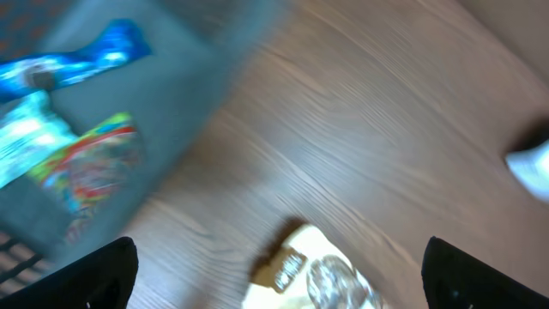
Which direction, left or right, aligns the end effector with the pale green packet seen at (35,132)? To center on the pale green packet seen at (35,132), the arm must translate left.
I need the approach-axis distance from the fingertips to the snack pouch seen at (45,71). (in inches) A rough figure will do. The axial distance from the jaws to the snack pouch seen at (45,71) is 11 inches.
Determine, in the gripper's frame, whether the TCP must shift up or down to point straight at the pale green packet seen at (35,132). For pointing at the pale green packet seen at (35,132), the required vertical shift in the gripper frame is down.
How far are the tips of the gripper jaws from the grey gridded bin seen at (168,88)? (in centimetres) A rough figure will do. The grey gridded bin seen at (168,88) is located 35 centimetres from the end effector's fingertips.
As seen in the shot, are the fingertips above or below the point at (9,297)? The fingertips appear above the point at (9,297) in the shot.
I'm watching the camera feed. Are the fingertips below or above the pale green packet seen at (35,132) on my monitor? In the photo, the fingertips are below the pale green packet seen at (35,132).
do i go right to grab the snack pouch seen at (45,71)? No.
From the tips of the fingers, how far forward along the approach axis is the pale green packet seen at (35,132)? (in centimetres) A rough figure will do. The approach-axis offset between the TCP and the pale green packet seen at (35,132) is 25 centimetres.
